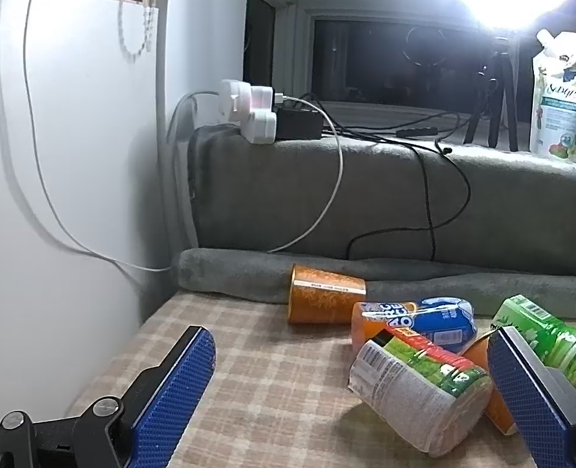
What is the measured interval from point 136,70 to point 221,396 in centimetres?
40.6

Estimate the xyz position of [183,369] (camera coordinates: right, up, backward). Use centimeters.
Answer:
(-3.0, -3.7, -9.6)

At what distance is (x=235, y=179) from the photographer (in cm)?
49.5

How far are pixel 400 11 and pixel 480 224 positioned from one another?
0.882m

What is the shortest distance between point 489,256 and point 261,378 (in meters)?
0.331

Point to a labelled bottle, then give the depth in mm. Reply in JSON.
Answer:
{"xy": [419, 390], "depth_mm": 236}

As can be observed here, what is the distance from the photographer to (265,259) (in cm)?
48.1

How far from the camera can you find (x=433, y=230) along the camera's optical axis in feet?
1.473

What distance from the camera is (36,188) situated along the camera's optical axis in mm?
307

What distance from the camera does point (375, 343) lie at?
288 millimetres

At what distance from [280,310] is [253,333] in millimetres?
56

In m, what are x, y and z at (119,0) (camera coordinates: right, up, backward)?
(-0.223, 0.281, -0.359)

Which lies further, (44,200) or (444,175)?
(444,175)

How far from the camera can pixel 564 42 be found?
41.2cm

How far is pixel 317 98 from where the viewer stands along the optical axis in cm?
119.5

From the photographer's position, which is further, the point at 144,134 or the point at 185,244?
the point at 185,244

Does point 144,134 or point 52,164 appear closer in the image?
point 52,164

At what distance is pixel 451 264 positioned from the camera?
45.7 centimetres
